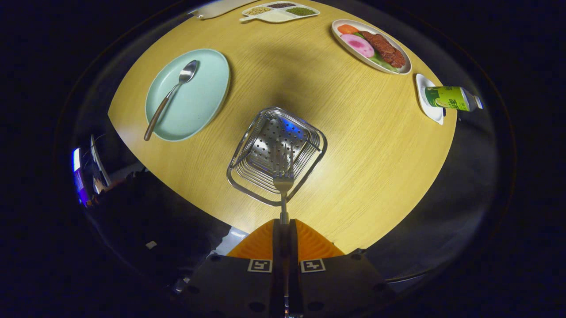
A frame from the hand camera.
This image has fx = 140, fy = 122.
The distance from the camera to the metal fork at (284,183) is 16.7 cm.
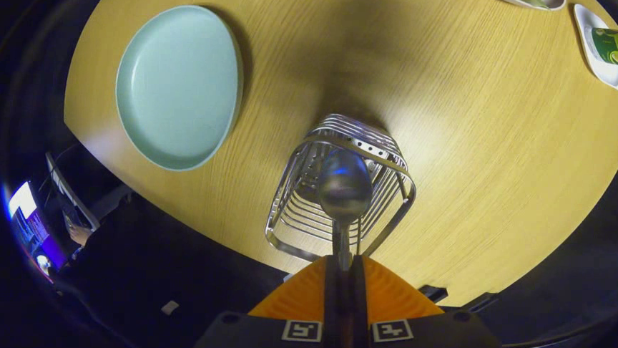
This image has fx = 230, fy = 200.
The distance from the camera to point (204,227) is 32.5 cm.
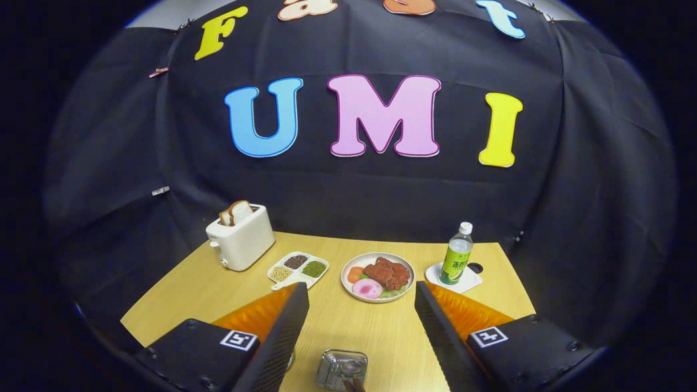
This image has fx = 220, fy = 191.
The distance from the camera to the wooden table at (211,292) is 49.5 cm.
